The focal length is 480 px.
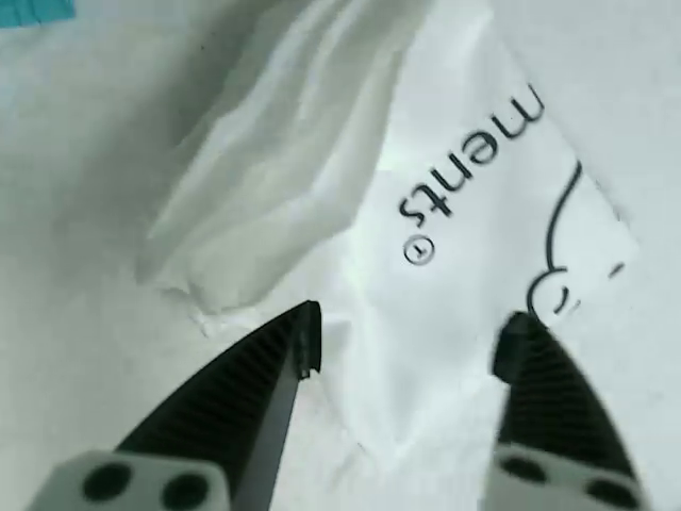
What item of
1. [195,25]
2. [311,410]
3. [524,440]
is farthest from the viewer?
[311,410]

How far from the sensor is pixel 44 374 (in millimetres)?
211

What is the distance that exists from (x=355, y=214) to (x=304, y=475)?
13.1 centimetres

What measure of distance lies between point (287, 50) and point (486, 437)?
7.76 inches

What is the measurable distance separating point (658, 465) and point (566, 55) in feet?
0.688

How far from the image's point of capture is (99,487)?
7.0 centimetres

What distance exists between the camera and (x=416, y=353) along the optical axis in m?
0.219

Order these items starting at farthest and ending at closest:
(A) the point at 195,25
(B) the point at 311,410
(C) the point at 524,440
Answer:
(B) the point at 311,410 → (A) the point at 195,25 → (C) the point at 524,440

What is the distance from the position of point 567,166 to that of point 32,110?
0.709ft

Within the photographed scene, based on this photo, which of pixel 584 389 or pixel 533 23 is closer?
pixel 584 389

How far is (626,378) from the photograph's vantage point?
23.3 centimetres

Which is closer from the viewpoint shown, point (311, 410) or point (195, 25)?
point (195, 25)

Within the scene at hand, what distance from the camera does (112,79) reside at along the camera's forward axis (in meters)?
0.183

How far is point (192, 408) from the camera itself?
93 mm

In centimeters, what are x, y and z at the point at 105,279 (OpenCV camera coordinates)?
(-10.3, 1.0, 20.3)

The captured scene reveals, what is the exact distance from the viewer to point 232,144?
191 mm

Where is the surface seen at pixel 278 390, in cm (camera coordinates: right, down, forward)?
(-1.6, 2.9, 10.4)

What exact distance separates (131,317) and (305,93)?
4.74 inches

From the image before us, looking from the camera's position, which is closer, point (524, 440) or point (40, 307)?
point (524, 440)

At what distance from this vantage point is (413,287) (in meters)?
0.213

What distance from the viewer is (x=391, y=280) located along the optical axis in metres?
0.210

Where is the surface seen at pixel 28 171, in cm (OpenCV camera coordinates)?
(-12.7, -3.3, 18.9)

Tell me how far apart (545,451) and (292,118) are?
150 millimetres
